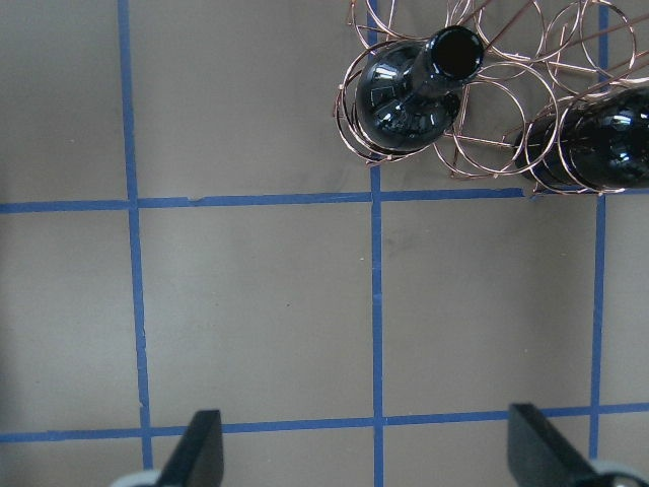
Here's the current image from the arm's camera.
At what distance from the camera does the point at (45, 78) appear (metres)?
In this image, the depth of the point at (45, 78) is roughly 0.453 m.
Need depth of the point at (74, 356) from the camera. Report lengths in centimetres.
The depth of the point at (74, 356) is 47.9 cm.
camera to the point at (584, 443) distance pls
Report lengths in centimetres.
The estimated depth of the point at (584, 443) from the camera is 51.3 cm.
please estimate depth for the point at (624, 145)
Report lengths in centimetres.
The point at (624, 145) lies at roughly 32.1 cm from the camera.
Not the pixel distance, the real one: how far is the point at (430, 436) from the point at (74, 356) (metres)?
The Euclidean distance from the point at (430, 436) to the point at (74, 356) measures 0.382 m.
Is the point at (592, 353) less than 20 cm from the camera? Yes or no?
No
